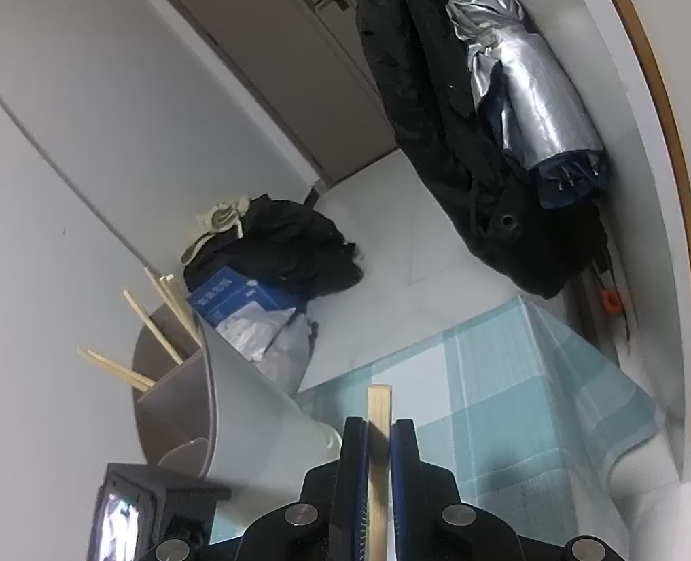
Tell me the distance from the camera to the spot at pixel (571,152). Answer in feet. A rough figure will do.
1ft
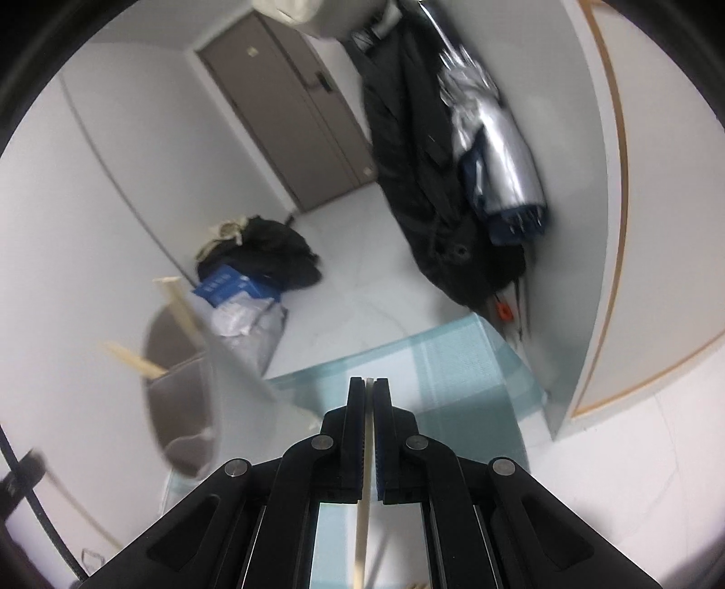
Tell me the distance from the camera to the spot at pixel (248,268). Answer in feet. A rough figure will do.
4ft
